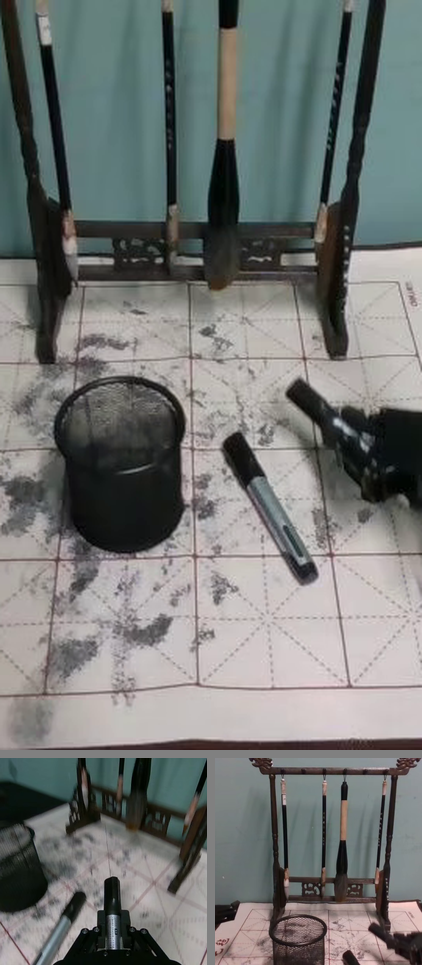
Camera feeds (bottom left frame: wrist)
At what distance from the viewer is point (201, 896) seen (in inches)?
10.04

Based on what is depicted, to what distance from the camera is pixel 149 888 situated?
0.270 meters

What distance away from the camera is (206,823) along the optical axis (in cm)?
21.7

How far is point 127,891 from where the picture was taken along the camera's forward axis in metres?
0.266

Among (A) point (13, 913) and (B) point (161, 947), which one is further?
(A) point (13, 913)

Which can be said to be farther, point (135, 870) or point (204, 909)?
point (135, 870)

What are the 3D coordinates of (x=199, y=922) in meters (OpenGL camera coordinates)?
(0.128, -0.082, -0.223)

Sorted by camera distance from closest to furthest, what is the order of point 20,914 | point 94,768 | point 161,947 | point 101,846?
point 161,947
point 20,914
point 101,846
point 94,768

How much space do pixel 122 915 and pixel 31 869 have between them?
135mm

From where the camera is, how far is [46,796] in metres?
0.572

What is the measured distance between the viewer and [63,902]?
0.821 feet

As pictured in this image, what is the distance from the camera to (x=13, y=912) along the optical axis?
0.773ft

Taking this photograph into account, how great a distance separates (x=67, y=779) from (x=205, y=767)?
1.374ft

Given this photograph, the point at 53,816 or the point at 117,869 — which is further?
the point at 53,816

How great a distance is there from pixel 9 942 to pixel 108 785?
15.43 inches

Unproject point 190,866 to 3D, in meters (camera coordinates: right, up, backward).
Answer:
(0.132, -0.008, -0.255)

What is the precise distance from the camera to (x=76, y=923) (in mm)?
226

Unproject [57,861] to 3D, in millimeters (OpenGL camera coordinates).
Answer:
(-85, 0, -319)

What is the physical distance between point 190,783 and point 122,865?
20.0 cm

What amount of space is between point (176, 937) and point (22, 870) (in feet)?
0.683

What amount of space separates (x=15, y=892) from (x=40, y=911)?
0.045 m

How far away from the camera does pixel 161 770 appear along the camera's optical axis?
13.24 inches

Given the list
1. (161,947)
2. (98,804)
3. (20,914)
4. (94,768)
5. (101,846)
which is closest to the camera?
(161,947)
